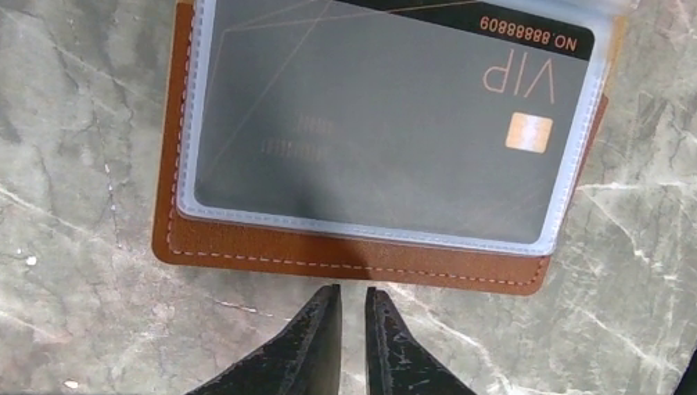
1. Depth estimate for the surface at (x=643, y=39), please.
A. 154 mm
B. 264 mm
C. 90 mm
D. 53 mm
A
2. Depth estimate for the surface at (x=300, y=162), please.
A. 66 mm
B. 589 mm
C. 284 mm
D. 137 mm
D
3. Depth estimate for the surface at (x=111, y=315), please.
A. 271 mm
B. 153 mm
B
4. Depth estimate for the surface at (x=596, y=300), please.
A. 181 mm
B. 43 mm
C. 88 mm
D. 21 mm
A
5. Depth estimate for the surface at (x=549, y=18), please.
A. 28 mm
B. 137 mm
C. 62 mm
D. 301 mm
B
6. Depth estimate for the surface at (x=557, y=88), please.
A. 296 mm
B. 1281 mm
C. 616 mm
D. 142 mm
D
